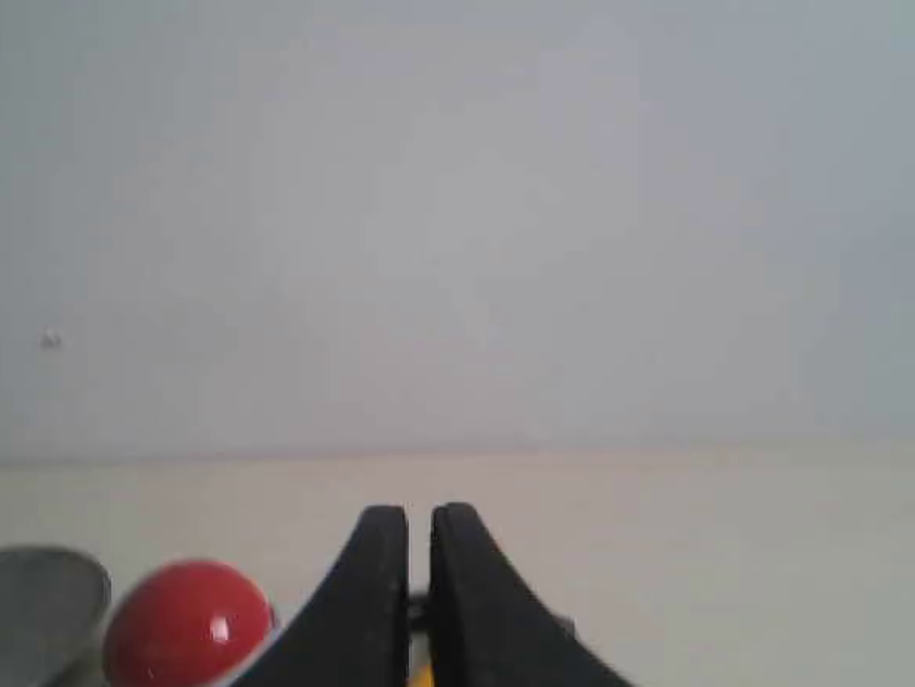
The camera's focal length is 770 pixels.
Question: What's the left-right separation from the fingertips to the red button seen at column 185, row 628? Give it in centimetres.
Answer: Left 11.7 centimetres.

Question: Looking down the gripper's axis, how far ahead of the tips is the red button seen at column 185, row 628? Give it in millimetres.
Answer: 230 millimetres.

